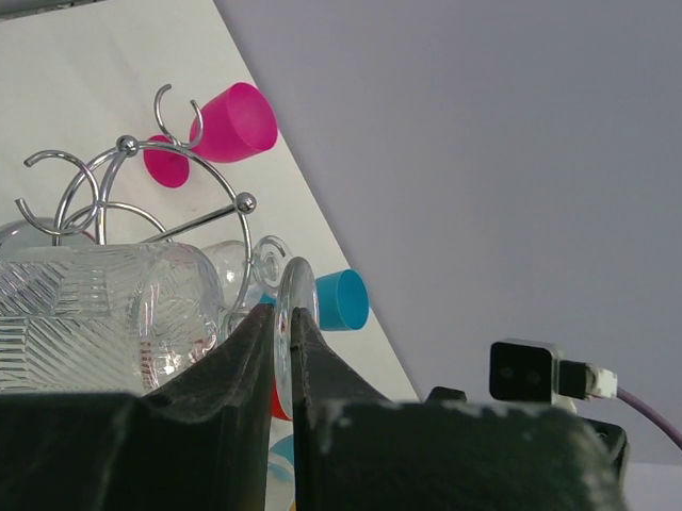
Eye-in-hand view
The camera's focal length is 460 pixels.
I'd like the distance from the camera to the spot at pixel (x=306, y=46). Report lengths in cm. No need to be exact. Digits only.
75
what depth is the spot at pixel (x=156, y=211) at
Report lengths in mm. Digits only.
587
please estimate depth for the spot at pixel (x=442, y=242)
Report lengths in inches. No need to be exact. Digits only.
34
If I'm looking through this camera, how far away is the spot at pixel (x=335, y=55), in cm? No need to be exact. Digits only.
75
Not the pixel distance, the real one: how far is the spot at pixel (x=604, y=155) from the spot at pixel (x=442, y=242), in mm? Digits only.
284
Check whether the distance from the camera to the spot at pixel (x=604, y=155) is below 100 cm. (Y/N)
Y
